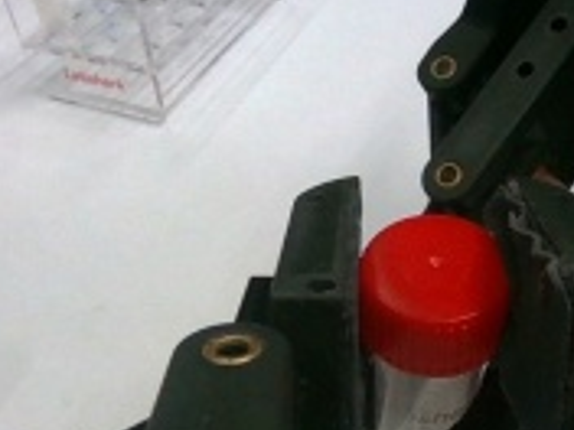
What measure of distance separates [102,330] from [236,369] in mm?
231

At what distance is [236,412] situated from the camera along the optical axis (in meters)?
0.06

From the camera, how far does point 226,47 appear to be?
0.43 meters

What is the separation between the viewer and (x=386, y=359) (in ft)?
0.29

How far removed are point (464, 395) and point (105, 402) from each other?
7.71 inches

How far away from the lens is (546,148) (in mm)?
138

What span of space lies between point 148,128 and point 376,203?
0.13m

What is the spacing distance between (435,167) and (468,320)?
0.05 metres

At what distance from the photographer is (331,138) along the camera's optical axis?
0.36 meters

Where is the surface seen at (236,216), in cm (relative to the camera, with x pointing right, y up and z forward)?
(-2.2, -0.1, 32.7)

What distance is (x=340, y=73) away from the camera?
407 mm

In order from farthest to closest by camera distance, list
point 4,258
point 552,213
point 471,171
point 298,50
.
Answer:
point 298,50, point 4,258, point 471,171, point 552,213

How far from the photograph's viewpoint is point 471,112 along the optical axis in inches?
5.16

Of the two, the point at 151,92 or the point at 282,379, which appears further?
the point at 151,92

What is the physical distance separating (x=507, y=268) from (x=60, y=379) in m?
0.22

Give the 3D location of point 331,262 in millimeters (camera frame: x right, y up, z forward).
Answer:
(5, -5, 80)

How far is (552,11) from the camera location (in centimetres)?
13.1

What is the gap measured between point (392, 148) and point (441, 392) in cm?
27.2

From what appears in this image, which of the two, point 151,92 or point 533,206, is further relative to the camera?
point 151,92

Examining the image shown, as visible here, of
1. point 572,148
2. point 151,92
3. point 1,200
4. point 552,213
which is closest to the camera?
point 552,213

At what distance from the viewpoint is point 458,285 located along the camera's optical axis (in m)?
0.09

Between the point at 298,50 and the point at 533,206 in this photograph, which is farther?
the point at 298,50

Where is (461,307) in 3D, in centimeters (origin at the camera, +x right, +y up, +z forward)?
(2.1, -1.1, 8.4)
